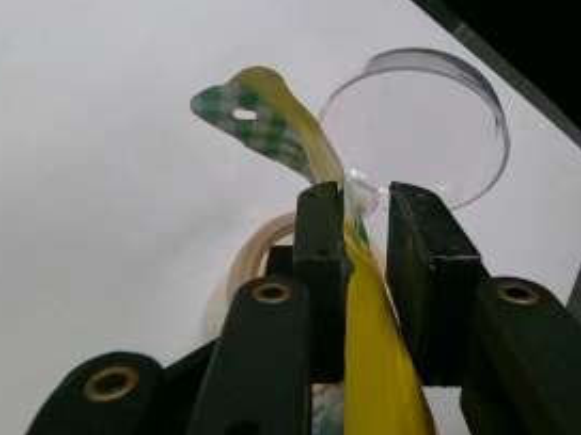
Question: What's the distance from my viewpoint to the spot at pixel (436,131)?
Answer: The spot at pixel (436,131) sits 19.2 cm from the camera.

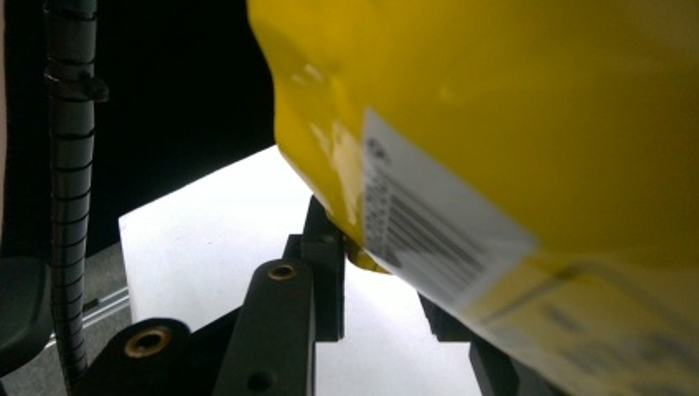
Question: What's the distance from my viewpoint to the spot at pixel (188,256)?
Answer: The spot at pixel (188,256) sits 29.3 cm from the camera.

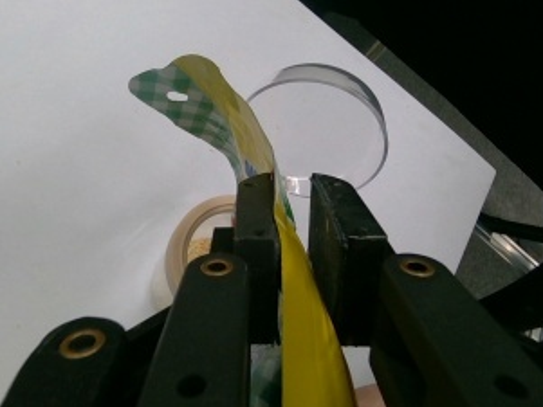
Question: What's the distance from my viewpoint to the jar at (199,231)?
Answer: The jar at (199,231) sits 24.0 cm from the camera.

